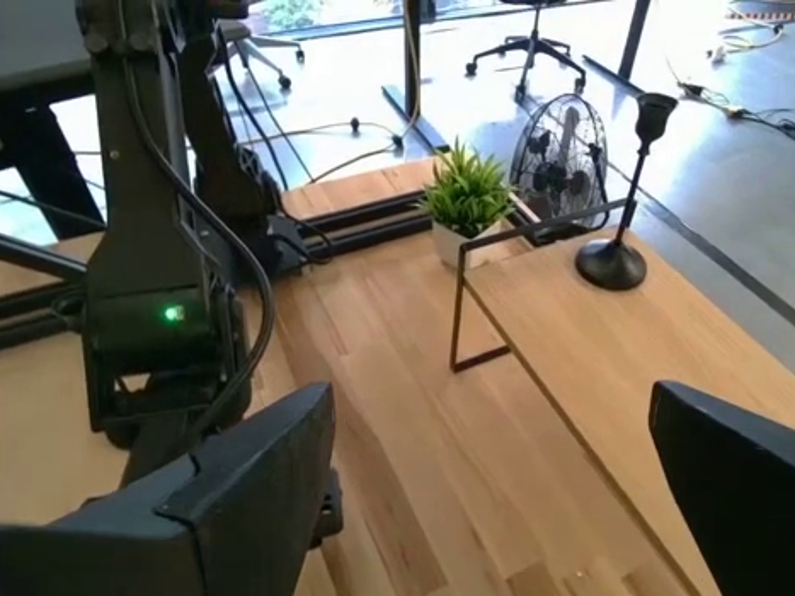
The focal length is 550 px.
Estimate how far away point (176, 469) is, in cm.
7.0
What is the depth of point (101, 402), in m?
0.296
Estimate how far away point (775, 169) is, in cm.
267.4
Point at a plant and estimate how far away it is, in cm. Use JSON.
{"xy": [465, 203], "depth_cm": 66.5}
